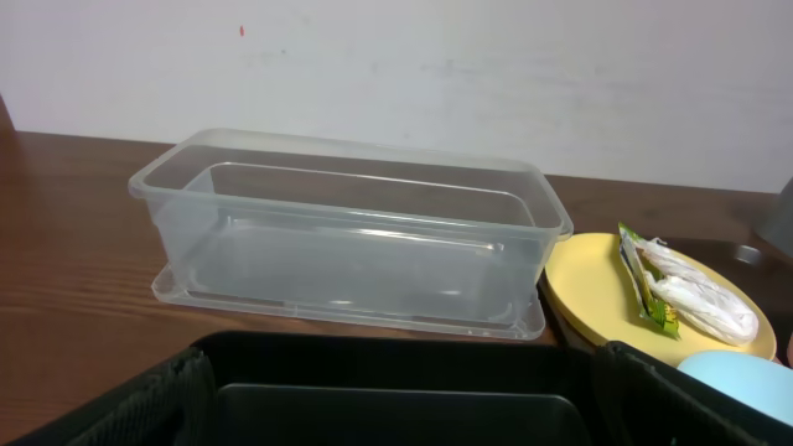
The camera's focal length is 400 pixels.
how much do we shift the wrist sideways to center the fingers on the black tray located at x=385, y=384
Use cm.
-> 0.9 cm left.
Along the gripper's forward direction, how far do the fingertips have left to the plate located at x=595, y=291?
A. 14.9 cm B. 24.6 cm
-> B.
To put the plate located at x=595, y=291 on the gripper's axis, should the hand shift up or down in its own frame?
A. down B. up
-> A.
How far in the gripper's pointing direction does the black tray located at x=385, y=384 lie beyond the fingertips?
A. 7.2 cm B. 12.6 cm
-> B.
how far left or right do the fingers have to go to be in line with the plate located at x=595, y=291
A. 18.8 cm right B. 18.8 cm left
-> A.
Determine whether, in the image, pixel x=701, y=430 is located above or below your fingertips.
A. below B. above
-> A.
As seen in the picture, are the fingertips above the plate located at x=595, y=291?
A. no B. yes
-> A.
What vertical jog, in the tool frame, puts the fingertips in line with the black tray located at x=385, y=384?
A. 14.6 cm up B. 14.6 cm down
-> B.
